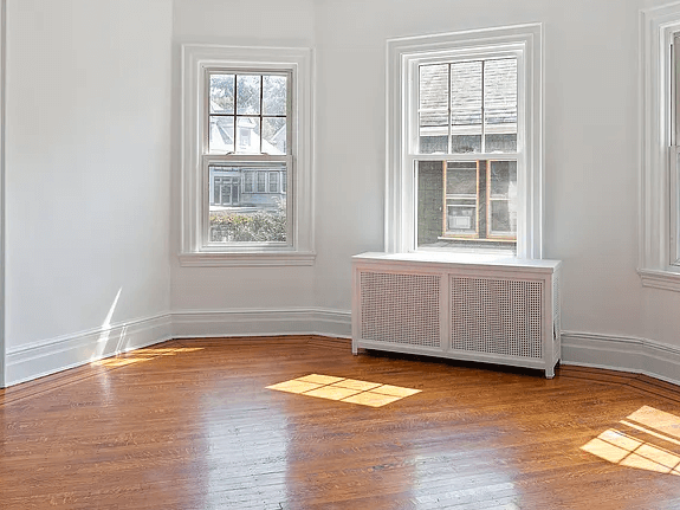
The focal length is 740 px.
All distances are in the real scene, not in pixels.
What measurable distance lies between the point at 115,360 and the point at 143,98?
1.86 metres

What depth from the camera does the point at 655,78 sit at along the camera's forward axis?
4.48 metres

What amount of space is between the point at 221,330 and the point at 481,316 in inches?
82.0

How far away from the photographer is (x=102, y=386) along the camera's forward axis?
14.9 ft

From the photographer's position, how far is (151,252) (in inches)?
219

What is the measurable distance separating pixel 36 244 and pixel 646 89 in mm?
3893

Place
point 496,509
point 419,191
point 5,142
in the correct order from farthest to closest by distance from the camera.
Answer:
point 419,191
point 5,142
point 496,509

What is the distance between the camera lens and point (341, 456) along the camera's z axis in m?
3.41

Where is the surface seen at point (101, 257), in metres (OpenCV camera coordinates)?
(-1.62, 0.00, 5.10)

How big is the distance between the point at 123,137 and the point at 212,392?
1964 millimetres

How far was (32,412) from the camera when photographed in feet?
13.3

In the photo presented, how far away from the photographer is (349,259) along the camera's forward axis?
19.0 ft

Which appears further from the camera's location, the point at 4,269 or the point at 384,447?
the point at 4,269

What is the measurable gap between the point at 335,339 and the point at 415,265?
3.51ft

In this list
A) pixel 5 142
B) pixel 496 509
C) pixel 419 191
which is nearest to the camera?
pixel 496 509

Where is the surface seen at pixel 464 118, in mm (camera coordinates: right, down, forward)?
(901, -993, 5314)

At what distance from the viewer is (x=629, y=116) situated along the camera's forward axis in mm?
4660

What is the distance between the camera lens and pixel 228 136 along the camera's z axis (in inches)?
229

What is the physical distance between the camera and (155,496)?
300 centimetres

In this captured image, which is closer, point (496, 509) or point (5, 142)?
point (496, 509)

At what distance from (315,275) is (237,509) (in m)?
3.16

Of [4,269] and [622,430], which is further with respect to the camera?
[4,269]

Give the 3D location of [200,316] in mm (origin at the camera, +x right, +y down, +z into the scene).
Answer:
(-1074, 457, 5827)
